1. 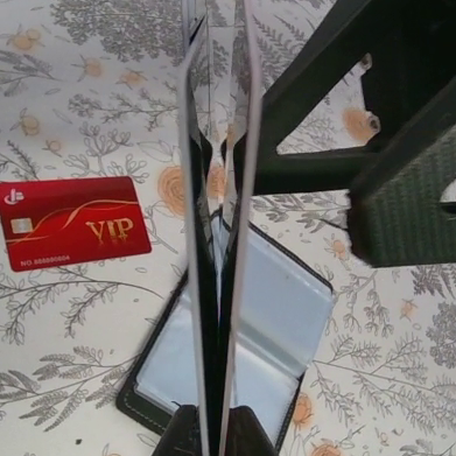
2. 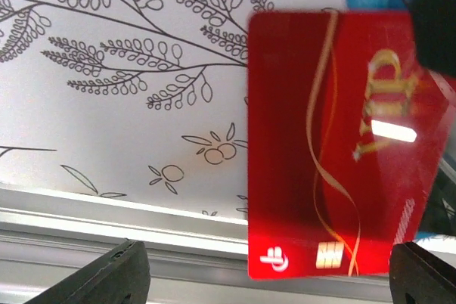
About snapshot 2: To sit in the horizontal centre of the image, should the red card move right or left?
left
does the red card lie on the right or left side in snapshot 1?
left
